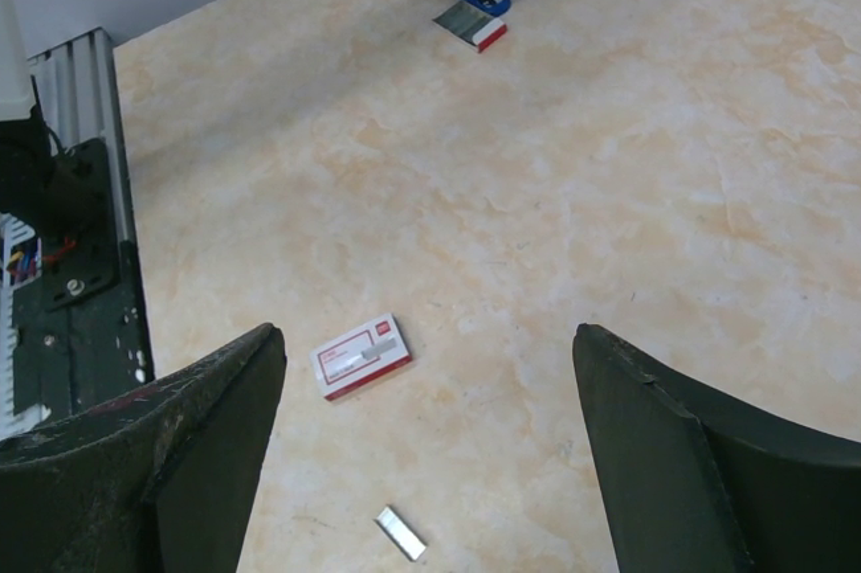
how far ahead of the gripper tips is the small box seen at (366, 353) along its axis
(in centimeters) 13.6 cm.
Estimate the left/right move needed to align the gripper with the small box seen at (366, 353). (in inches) Left: 2.1 in.
